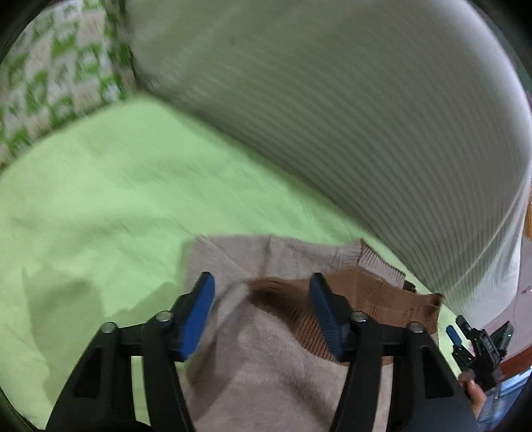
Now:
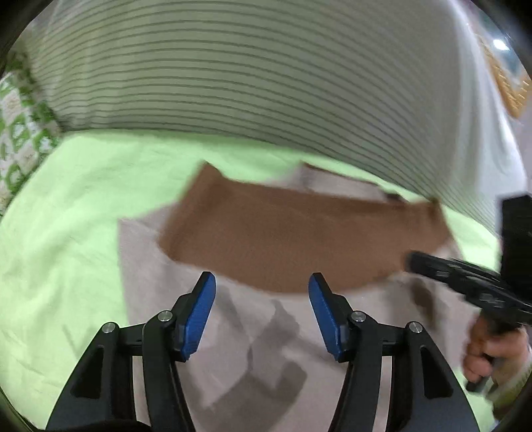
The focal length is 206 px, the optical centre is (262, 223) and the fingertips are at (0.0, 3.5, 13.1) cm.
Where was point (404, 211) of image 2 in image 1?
[414, 297]
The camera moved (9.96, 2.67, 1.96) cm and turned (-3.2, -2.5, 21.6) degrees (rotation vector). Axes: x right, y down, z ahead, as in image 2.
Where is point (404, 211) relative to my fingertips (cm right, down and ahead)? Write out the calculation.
Match in image 1: (414, 297)
Lens distortion: too large to triangulate
Depth ≈ 23.9 cm
Right of the camera ≈ 19.9 cm
Down from the camera ≈ -1.7 cm
Offset = (right, down, depth) - fingertips = (19.9, -1.7, 23.9) - (0.0, 3.5, 13.1) = (19.9, -5.2, 10.8) cm
Is that point where the fingertips would close? no
